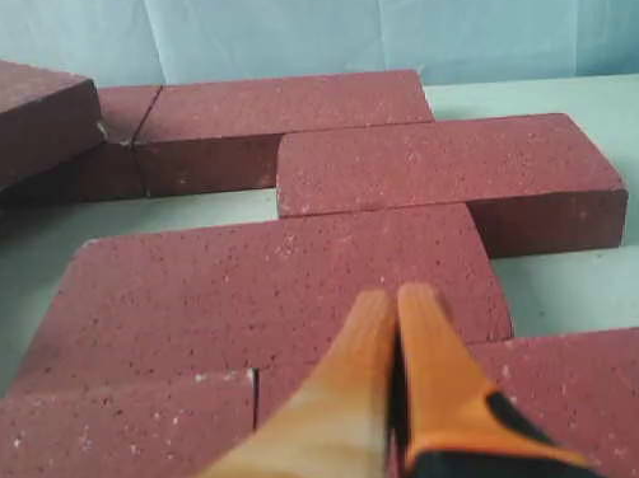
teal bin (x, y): teal bin not found
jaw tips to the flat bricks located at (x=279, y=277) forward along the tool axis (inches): 8.0
